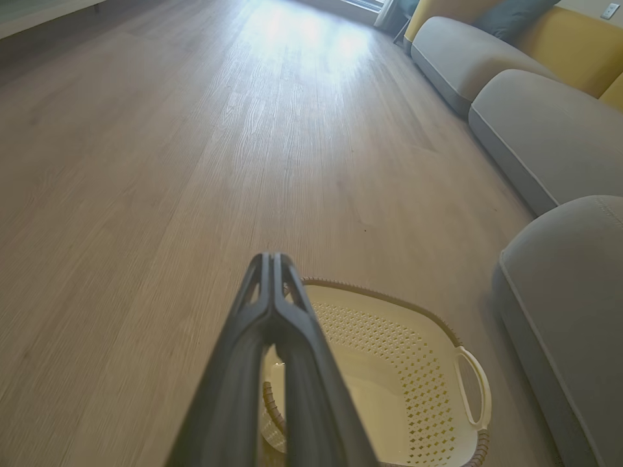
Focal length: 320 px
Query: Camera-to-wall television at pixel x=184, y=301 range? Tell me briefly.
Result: This photo doesn't show any wall television.
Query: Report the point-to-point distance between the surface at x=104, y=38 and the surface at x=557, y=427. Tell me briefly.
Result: Close to 189.1 centimetres.
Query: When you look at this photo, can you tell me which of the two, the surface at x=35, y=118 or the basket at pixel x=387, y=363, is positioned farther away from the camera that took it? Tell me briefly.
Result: That would be the surface at x=35, y=118.
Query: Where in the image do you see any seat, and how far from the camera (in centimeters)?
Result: x=600, y=311, 54.5 centimetres
